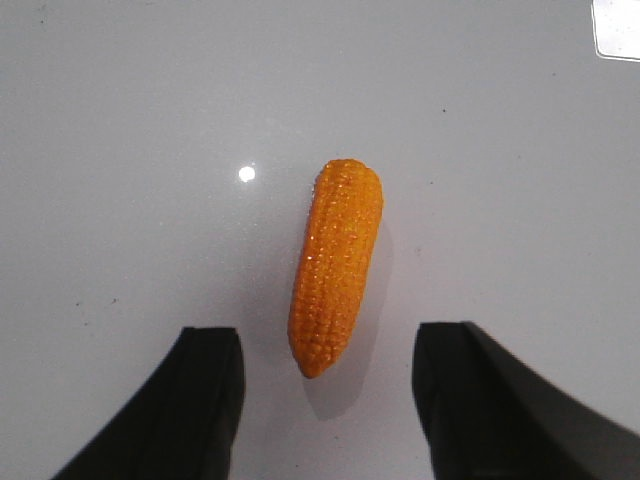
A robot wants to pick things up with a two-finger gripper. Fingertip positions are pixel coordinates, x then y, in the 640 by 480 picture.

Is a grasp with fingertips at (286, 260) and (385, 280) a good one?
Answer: Yes

